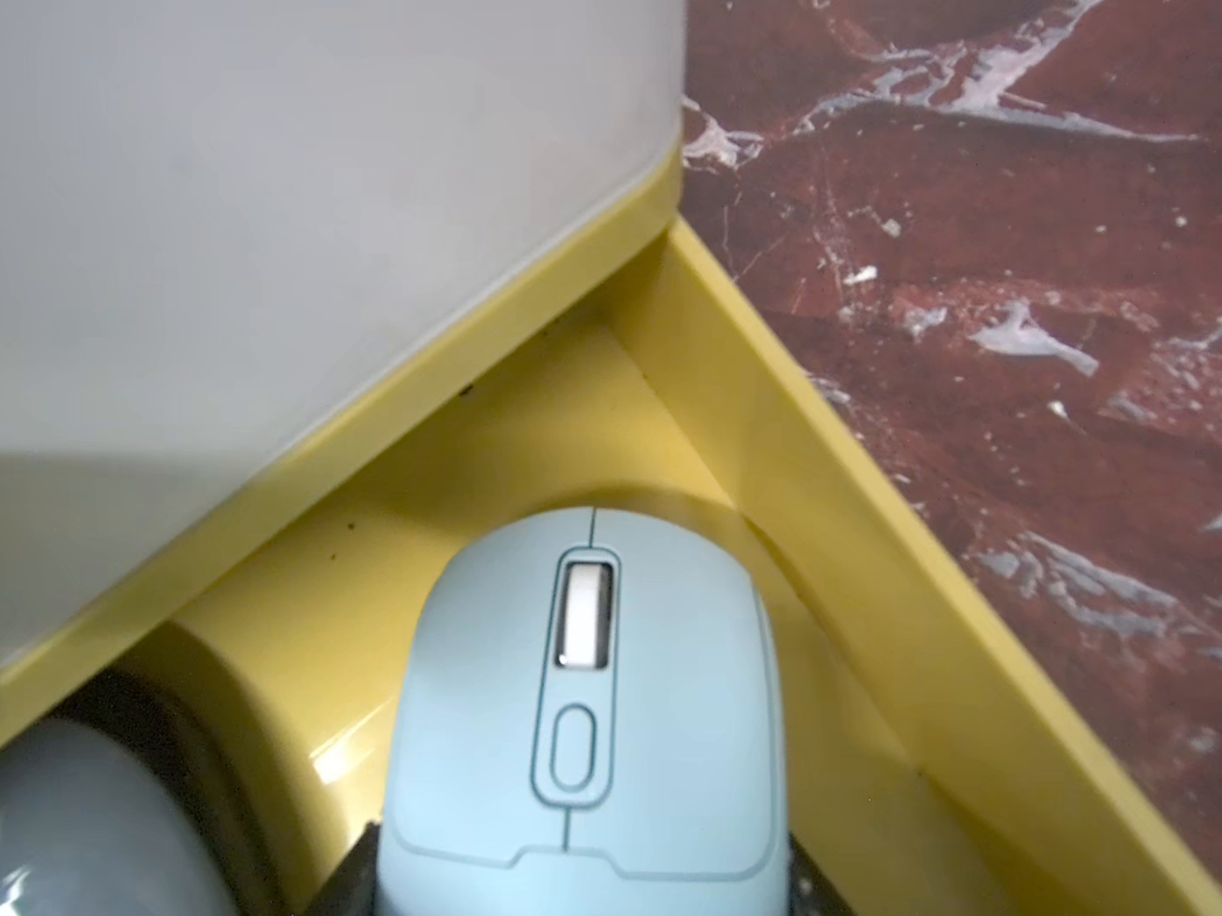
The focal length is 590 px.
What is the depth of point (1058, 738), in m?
0.067
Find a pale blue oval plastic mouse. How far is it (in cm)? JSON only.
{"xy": [582, 865], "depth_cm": 7.5}
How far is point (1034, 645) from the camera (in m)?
0.121
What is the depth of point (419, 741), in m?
0.086
